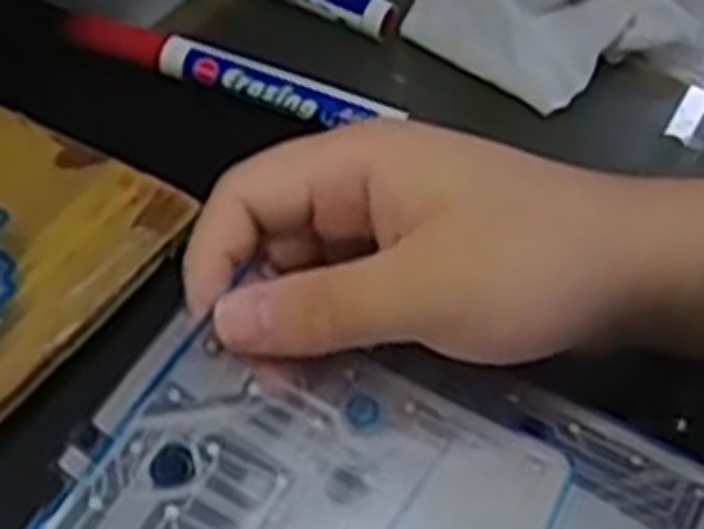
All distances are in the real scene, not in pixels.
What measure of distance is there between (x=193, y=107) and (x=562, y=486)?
0.867 ft

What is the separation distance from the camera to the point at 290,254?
36.5 cm

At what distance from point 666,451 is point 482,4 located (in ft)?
0.78

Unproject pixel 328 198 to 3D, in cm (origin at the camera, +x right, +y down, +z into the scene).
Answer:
(-0.6, -1.8, 34.6)

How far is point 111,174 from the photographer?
447 mm

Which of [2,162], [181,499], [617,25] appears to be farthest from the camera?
[617,25]

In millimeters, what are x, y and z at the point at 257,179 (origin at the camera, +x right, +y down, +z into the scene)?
(-25, -23, 347)

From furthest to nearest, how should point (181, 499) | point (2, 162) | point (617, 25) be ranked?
point (617, 25) > point (2, 162) > point (181, 499)

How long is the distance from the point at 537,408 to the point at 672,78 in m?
0.23

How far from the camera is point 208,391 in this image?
33.6cm

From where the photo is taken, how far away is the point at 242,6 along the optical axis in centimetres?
54.1

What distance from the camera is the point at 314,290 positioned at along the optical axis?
13.20 inches

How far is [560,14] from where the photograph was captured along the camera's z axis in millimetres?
538

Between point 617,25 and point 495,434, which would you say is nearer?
point 495,434

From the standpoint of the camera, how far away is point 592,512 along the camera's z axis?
13.11 inches

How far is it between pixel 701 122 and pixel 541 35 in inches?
3.04

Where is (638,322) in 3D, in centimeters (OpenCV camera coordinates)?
(8.1, 1.6, 35.0)

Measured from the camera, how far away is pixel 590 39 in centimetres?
52.6

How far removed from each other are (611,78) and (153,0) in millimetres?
201

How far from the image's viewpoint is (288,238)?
0.36m

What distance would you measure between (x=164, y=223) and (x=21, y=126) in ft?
0.23
